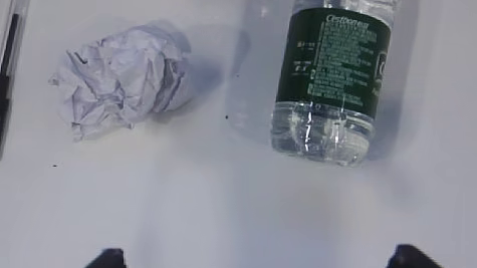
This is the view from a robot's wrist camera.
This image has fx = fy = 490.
If the gripper must avoid moving toward the bottle near <337, 56>, should it shift right or left in the camera image?
=> left
From the camera's view, if the gripper moved a little leftward, would the space between it and the bottle near <337, 56> get larger or smaller?
=> larger
